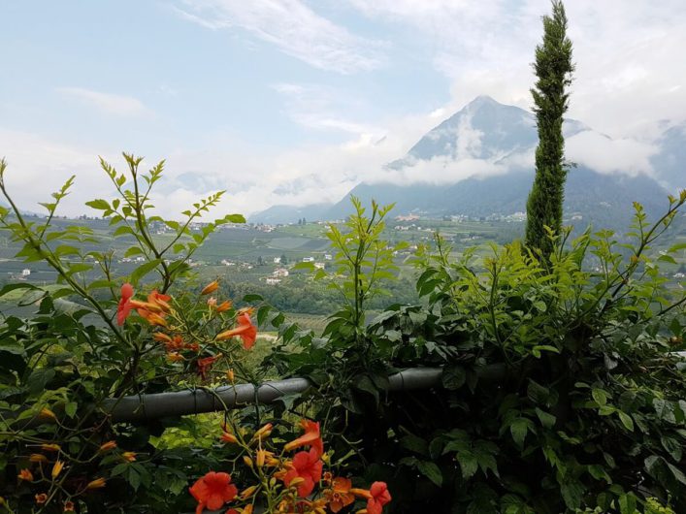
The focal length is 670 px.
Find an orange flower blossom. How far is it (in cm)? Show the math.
Pixel: (305, 471)
Edge pixels: (298, 495), (312, 448)
Size in the image = √((312 − 298)² + (495 − 448)²) = 49 px
Real size ≈ 6.5 cm
Distance from the camera = focal length × real size ÷ size in the image = 670 × 6.5 ÷ 49 = 88.9 cm
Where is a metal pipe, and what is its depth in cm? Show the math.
Pixel: (240, 397)
Edge pixels: (106, 411), (441, 373)
Size in the image = √((441 − 106)² + (411 − 373)²) = 337 px
Real size ≈ 52.0 cm
Distance from the camera = focal length × real size ÷ size in the image = 670 × 52.0 ÷ 337 = 103.4 cm
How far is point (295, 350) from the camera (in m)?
1.203
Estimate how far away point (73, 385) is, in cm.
99.3
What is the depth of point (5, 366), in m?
0.996
